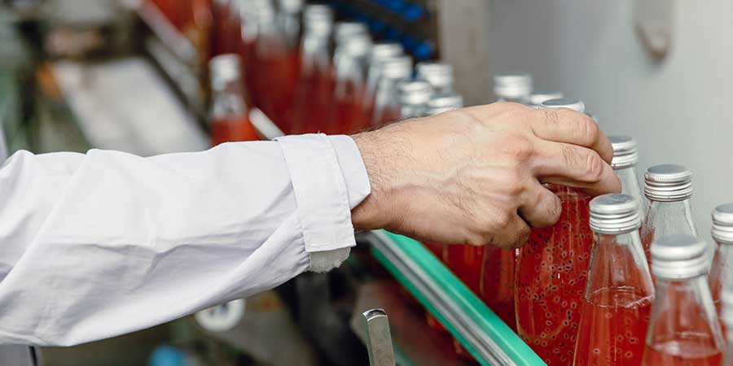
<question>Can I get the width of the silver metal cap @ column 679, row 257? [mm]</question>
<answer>Something like 41 mm.</answer>
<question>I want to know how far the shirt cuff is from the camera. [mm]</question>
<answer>Roughly 1163 mm from the viewpoint.</answer>
